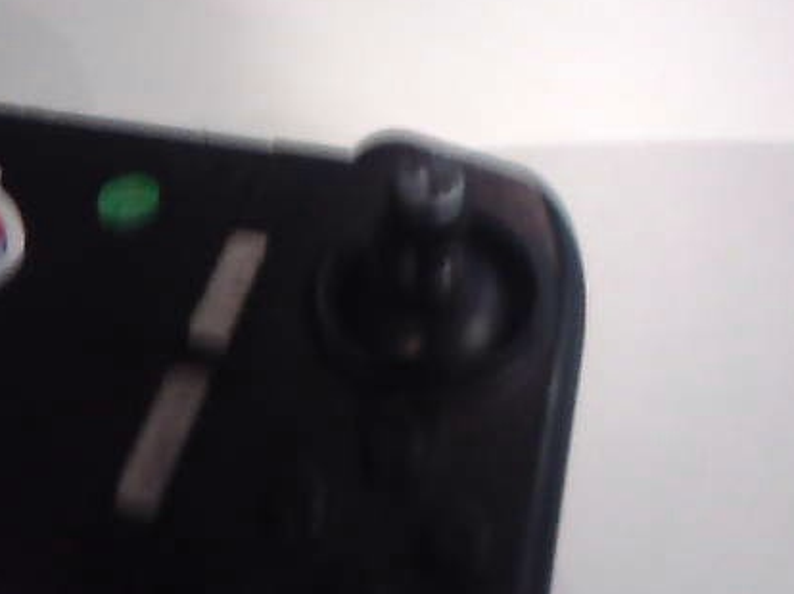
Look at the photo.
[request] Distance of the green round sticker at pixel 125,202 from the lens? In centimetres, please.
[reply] 14.3cm.
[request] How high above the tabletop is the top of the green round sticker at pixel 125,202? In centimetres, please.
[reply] 2.9cm.
